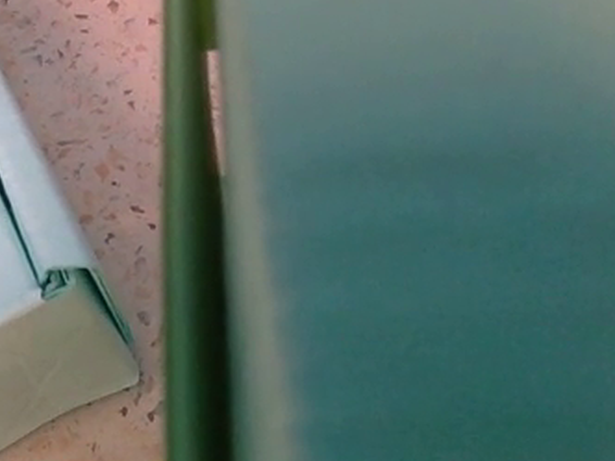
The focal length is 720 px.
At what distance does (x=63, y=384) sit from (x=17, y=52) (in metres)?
0.078

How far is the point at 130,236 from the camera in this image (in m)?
0.137

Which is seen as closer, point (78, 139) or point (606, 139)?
point (606, 139)

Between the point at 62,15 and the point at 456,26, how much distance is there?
0.117 meters

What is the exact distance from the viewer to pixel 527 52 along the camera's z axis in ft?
0.207

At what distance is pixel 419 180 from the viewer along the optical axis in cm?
5.7

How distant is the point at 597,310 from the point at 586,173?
0.011 metres

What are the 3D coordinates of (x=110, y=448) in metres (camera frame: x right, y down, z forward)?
(-0.035, 0.038, 0.123)

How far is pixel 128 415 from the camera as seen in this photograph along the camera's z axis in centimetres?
12.5

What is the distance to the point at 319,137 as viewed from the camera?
0.194ft

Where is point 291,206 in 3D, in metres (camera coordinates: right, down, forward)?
(-0.001, -0.002, 0.056)

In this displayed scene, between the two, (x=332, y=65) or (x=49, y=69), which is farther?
(x=49, y=69)

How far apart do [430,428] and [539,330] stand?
1.1 centimetres

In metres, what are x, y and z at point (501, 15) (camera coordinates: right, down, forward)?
(0.017, -0.019, 0.065)

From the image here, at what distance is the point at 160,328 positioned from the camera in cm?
13.1

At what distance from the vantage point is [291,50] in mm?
63

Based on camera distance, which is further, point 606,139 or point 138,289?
point 138,289

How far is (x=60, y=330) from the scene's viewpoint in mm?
97

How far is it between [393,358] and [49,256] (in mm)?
56

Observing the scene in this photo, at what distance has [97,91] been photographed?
148 mm
